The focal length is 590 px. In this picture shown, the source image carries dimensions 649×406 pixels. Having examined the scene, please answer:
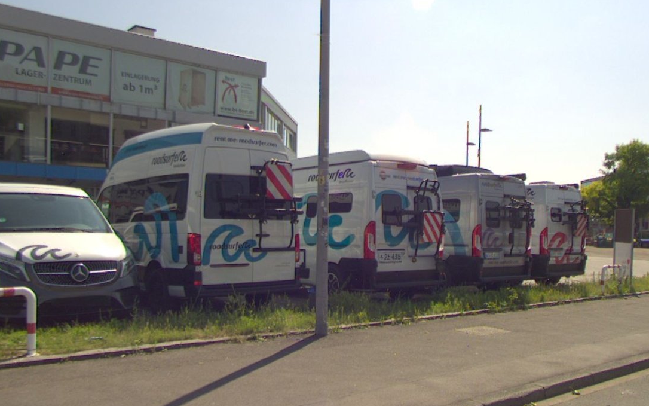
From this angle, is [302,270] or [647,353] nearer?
[647,353]

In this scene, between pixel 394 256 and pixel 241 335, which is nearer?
pixel 241 335

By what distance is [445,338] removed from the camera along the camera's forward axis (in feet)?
25.2

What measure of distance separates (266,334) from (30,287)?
9.21 ft

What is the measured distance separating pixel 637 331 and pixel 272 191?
5.93 metres

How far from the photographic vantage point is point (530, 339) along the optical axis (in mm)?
8045

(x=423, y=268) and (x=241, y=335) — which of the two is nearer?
(x=241, y=335)

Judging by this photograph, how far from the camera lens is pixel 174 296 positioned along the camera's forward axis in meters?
8.92

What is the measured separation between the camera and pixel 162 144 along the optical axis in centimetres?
954

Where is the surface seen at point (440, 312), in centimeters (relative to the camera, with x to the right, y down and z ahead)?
(188, 170, 952)

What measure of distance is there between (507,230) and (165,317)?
7.51 metres

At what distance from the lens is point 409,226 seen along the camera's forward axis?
1054cm

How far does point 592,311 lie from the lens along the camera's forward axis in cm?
1082

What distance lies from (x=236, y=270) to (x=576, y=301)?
7399 millimetres

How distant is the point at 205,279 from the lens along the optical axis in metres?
8.37

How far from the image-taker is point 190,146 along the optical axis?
28.7ft

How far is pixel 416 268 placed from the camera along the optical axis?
10.5m

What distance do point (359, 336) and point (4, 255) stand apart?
442cm

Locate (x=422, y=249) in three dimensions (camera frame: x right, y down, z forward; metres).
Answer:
(1.77, 0.80, 10.66)

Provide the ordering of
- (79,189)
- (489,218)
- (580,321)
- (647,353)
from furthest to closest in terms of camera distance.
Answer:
1. (489,218)
2. (580,321)
3. (79,189)
4. (647,353)

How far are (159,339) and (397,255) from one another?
4868mm

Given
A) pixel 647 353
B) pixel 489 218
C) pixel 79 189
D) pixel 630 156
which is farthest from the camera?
pixel 630 156

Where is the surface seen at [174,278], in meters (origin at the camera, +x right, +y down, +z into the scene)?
(-2.21, 1.07, 8.64)
